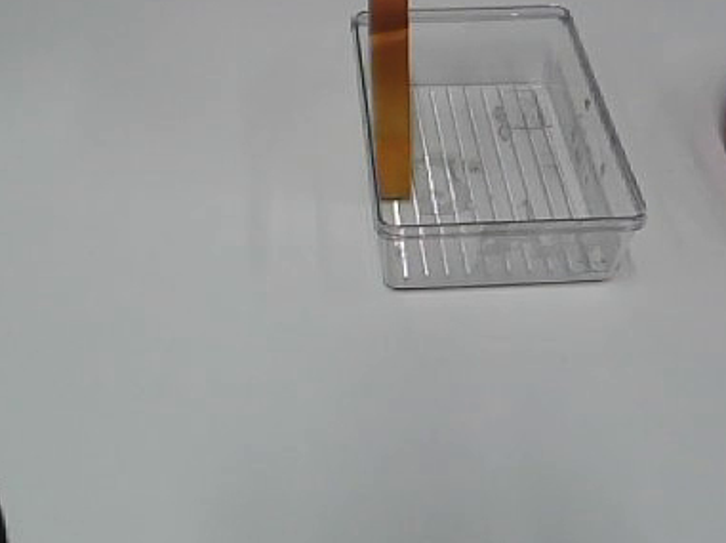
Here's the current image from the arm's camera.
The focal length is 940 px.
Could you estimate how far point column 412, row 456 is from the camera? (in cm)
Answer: 41.0
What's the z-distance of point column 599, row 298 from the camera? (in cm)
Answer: 47.7
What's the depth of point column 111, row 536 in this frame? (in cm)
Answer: 38.1
